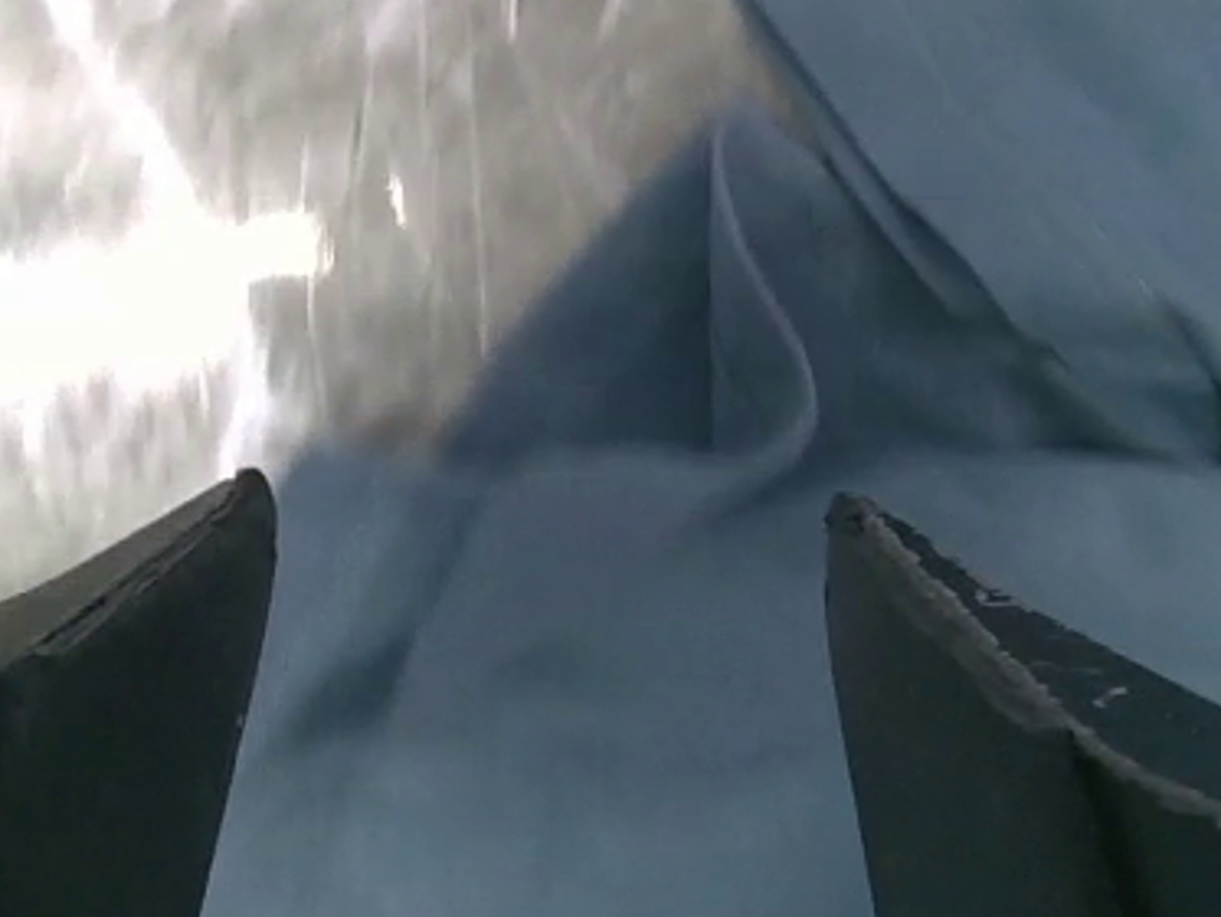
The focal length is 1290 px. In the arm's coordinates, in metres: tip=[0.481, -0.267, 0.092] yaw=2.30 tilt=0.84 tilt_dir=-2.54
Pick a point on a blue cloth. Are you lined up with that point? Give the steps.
Blue cloth: pixel (1196, 257)
Where the gripper would land if lowered vertically: (512, 458)
Error right in the picture: about 0.125 m
Error up in the picture: about 0.035 m
Picture right, in the arm's axes = (cos(yaw), sin(yaw)) = (cos(2.30), sin(2.30)) = (-0.666, 0.746)
Picture up, in the arm's axes = (-sin(yaw), cos(yaw)) = (-0.746, -0.666)
Move = error right * picture right + error up * picture up = 0.125 * (-0.666, 0.746) + 0.035 * (-0.746, -0.666) = (-0.109, 0.070) m
Goal = tip + move = (0.481, -0.267) + (-0.109, 0.070) = (0.372, -0.197) m
Length of the move = sqrt((-0.109)^2 + 0.070^2) = 0.130 m
Lined up (within 0.02 m)? 0.130 >= 0.02, so no
